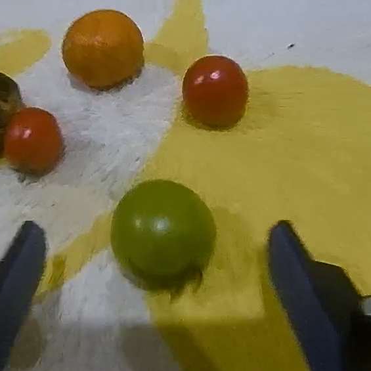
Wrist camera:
the red tomato at <215, 92> grasp width	28 mm.
viewer distance to the orange at <102, 49>	184 mm.
the green tomato at <163, 242> est. width	34 mm.
the red tomato at <215, 92> z distance from camera	164 mm.
